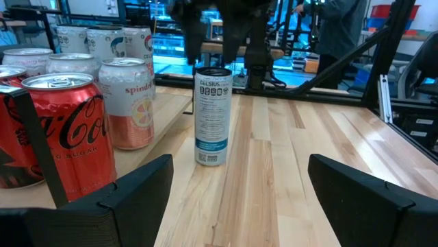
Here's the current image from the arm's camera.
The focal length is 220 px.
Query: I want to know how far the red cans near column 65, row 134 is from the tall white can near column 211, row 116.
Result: 184 mm.
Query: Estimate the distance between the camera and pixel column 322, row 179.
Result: 94 mm.
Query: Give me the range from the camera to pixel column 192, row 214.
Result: 285 mm.
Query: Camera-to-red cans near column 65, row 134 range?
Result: 192 mm.
